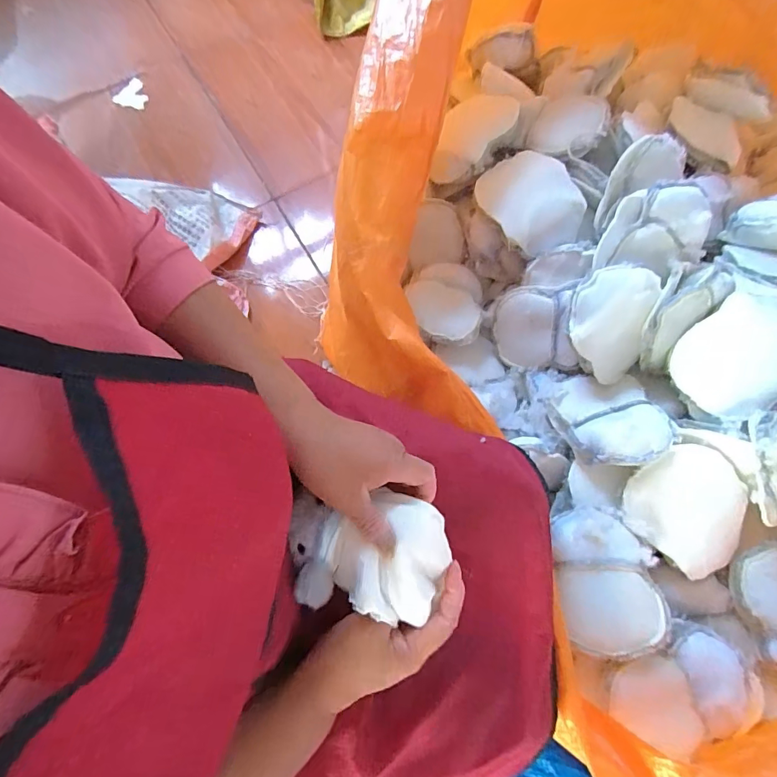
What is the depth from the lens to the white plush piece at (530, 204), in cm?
68.9
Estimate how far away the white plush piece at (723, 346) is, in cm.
58.5
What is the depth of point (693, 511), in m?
0.542
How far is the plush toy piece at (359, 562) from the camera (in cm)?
34.6
